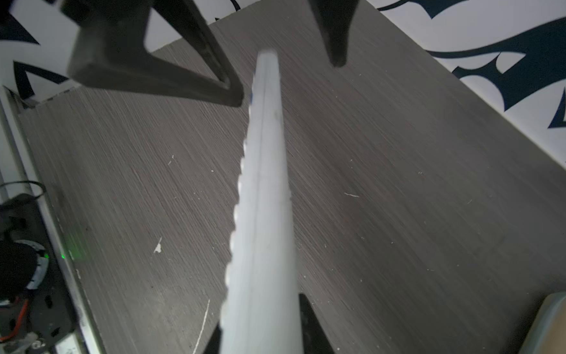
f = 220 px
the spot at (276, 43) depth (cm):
44
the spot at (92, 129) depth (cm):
34
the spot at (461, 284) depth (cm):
32
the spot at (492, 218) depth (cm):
36
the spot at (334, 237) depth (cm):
32
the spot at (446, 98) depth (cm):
44
